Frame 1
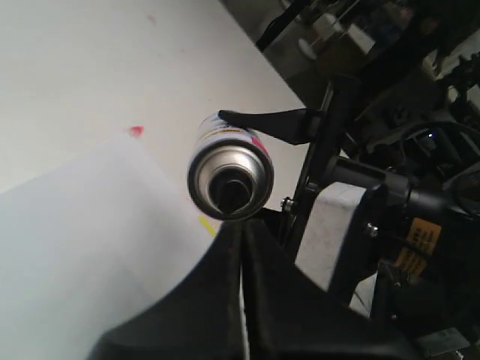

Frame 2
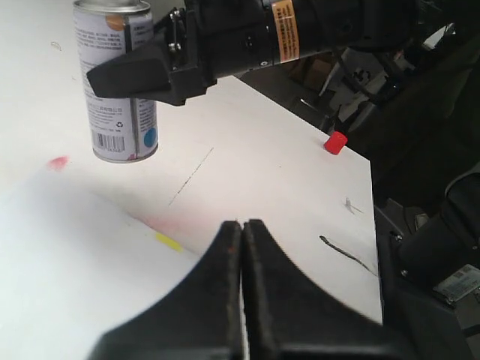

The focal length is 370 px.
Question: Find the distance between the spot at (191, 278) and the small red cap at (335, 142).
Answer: about 0.695 m

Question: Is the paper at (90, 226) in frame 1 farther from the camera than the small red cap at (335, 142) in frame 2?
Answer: no

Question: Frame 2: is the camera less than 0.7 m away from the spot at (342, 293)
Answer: yes

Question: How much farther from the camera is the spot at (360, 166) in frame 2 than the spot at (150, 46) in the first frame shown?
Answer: 0.192 m

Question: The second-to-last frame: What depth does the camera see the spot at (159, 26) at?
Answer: about 0.630 m

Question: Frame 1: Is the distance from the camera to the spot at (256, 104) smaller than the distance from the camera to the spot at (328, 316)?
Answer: no

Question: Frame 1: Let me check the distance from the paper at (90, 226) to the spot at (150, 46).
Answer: about 0.333 m

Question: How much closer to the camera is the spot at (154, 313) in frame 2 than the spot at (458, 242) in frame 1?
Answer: 0.166 m

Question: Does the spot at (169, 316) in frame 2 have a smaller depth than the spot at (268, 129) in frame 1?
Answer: yes

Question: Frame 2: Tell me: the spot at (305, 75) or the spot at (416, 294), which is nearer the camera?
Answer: the spot at (416, 294)

